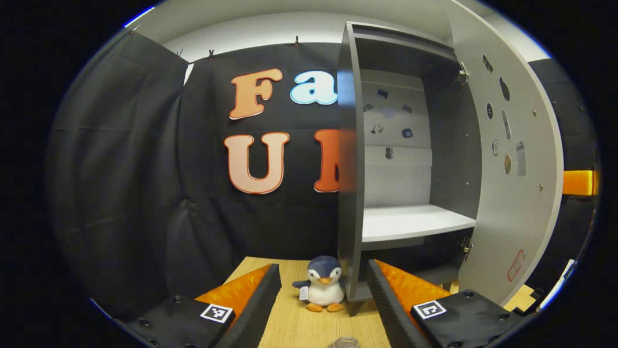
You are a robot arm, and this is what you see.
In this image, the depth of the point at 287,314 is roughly 430 mm.
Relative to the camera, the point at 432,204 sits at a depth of 593 mm.
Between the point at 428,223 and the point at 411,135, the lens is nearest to the point at 428,223.
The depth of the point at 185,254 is 698 mm.
